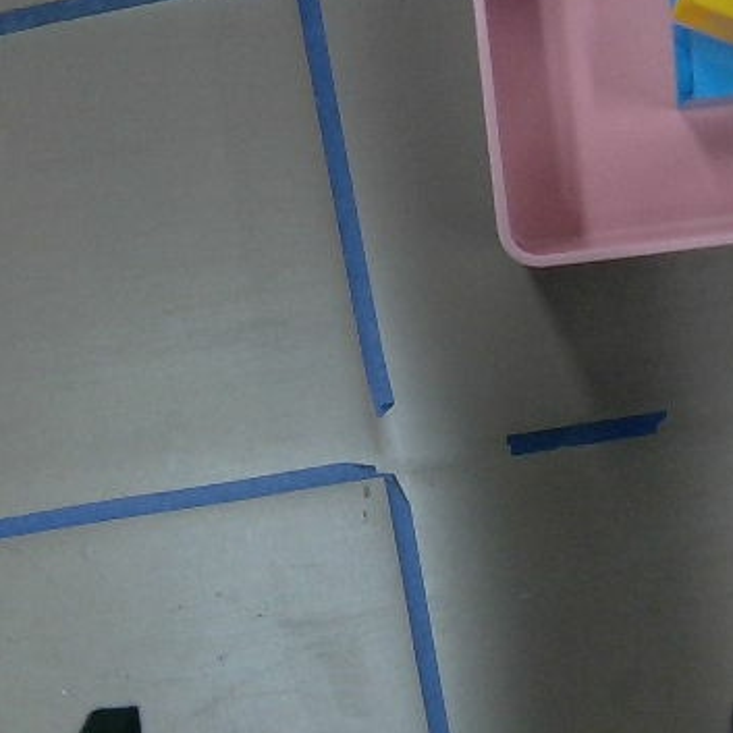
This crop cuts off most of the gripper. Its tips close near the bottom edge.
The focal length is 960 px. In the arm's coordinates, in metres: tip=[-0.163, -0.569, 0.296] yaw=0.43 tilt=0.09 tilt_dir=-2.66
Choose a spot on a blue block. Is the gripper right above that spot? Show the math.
Blue block: pixel (719, 71)
Where the gripper would land: (448, 420)
Gap right in the image: about 0.113 m
Gap up in the image: about 0.153 m
Image right, in the arm's axes = (cos(yaw), sin(yaw)) = (cos(0.43), sin(0.43)) = (0.909, 0.417)
Image up, in the arm's axes = (-sin(yaw), cos(yaw)) = (-0.417, 0.909)
Move = gap right * image right + gap up * image up = 0.113 * (0.909, 0.417) + 0.153 * (-0.417, 0.909) = (0.039, 0.186) m
New position = tip + move = (-0.163, -0.569) + (0.039, 0.186) = (-0.124, -0.383) m
Distance to move = sqrt(0.039^2 + 0.186^2) = 0.190 m
Lined up (within 0.02 m)? 0.190 >= 0.02, so no
